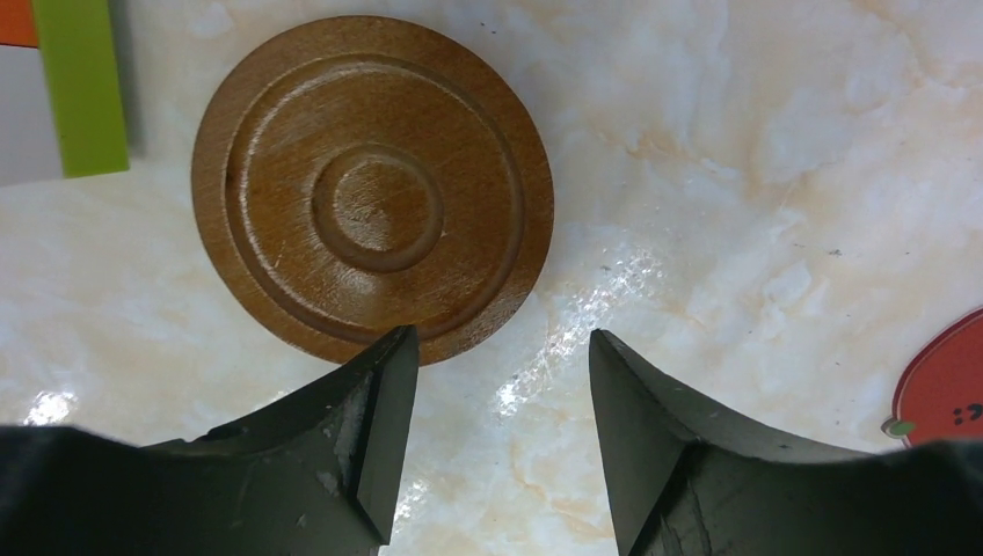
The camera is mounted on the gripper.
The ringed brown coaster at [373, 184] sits 0.062 m from the gripper's fingertips.
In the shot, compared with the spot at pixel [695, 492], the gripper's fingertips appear higher.
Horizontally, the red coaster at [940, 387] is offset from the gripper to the right.
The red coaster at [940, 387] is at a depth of 0.196 m.
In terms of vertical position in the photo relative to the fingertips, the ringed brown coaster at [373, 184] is further up.
